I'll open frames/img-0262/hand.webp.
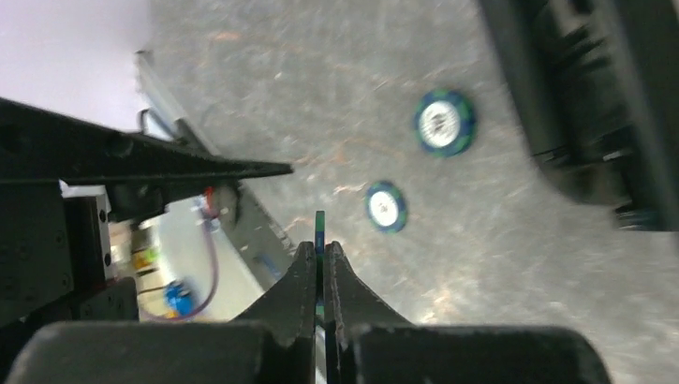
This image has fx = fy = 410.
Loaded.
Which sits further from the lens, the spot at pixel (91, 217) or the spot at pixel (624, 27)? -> the spot at pixel (91, 217)
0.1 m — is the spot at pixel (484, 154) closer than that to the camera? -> no
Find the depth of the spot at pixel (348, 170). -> roughly 0.330 m
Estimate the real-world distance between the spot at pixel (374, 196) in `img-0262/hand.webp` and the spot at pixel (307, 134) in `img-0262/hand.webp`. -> roughly 0.093 m
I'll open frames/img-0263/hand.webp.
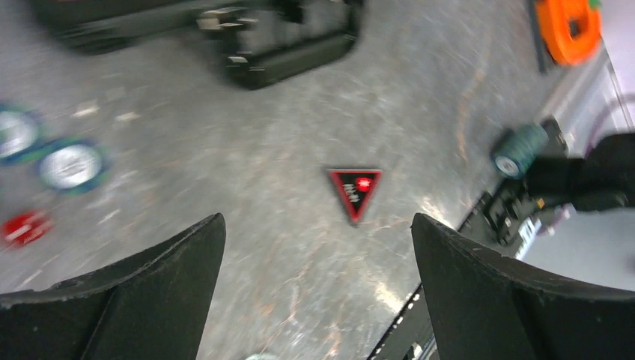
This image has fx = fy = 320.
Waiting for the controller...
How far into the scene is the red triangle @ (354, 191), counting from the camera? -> roughly 0.326 m
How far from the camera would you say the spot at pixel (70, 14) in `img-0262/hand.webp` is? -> roughly 0.622 m
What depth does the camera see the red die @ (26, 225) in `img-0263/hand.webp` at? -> roughly 0.210 m
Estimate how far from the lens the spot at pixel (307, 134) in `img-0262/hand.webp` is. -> roughly 0.364 m
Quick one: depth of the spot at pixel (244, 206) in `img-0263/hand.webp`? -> roughly 0.282 m
